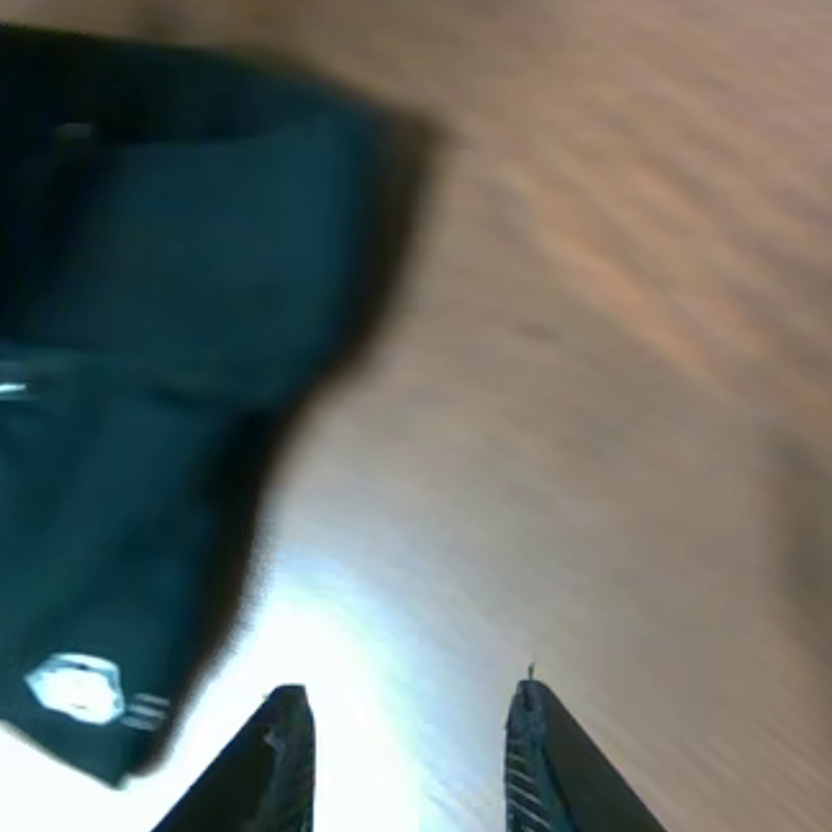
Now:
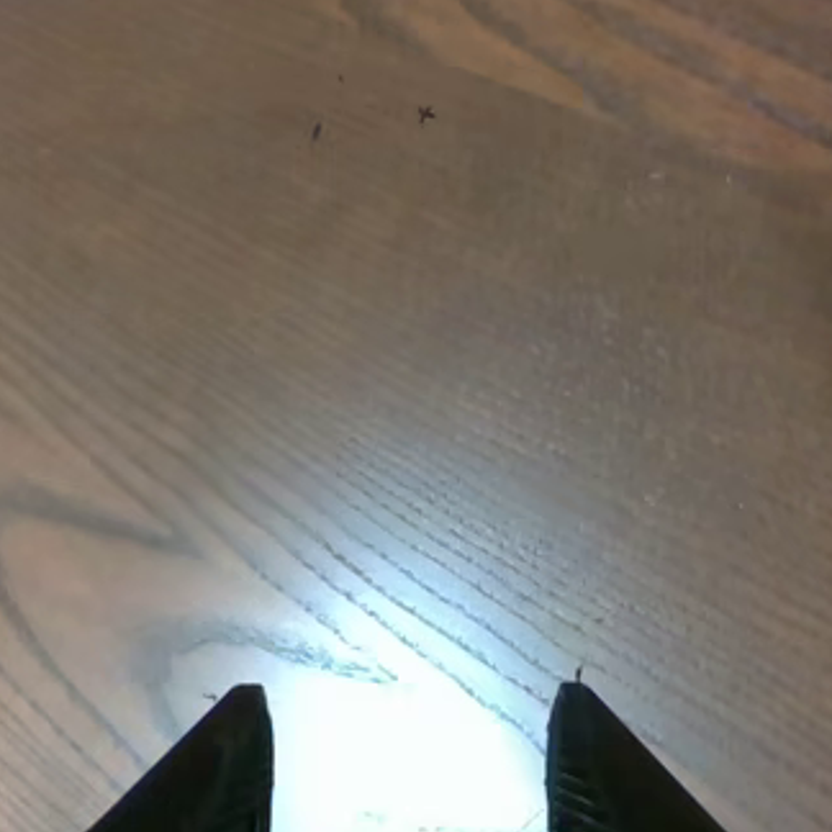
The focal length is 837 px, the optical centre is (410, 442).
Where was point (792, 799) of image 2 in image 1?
out of view
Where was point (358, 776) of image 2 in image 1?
out of view
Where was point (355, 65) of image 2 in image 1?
[469, 257]
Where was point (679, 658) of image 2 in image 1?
out of view
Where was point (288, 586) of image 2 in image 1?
hidden
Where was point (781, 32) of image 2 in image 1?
out of view
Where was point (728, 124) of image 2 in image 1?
out of view
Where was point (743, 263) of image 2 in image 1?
[827, 580]
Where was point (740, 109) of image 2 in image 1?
out of view
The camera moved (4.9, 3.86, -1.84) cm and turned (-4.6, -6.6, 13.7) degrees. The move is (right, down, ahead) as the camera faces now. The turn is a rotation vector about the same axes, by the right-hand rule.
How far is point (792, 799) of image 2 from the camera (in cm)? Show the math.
Match in image 1: out of view, so can't triangulate
Depth by eye ~ 21.9 cm
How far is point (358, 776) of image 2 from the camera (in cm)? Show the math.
Match in image 1: out of view, so can't triangulate
Depth by eye ~ 26.2 cm
